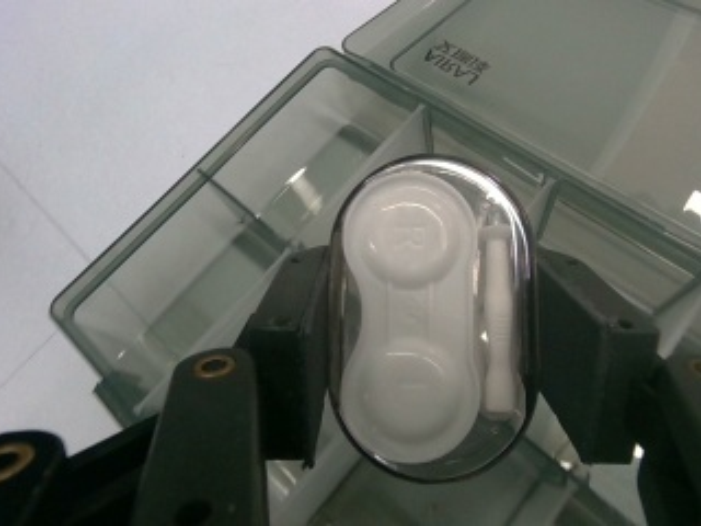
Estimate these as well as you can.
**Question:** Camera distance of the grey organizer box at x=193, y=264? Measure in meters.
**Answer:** 0.199m

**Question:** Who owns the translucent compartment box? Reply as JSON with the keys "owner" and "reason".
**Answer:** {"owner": null, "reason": "The photo can't show who owns the box, so I can't tell."}

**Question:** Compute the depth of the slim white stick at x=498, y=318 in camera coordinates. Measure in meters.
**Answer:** 0.081m

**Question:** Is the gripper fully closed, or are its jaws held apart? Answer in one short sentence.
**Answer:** The gripper is partly open, with its jaws held apart around an oval case.

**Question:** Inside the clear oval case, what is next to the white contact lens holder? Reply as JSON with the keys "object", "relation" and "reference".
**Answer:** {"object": "slim white stick", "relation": "next to", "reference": "white contact lens holder"}

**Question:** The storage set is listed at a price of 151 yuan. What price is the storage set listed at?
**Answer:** 151 yuan

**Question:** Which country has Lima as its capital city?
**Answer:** Peru

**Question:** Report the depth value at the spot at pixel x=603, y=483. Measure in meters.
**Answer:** 0.136m

